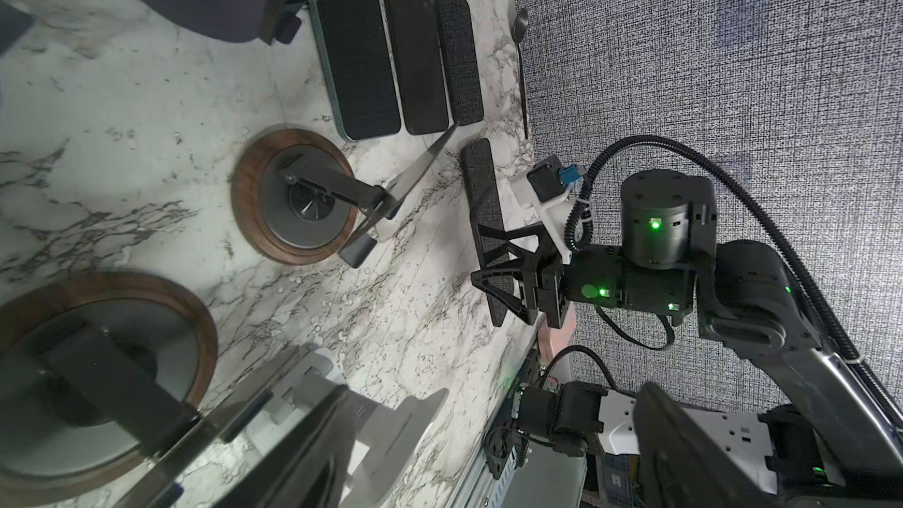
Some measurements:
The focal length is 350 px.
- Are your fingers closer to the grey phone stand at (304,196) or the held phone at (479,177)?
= grey phone stand
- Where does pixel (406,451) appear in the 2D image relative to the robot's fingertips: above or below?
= below
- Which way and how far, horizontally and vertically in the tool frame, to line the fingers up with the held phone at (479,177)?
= 1.1 cm to the left, 9.5 cm down
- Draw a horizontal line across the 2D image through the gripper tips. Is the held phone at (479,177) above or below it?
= above
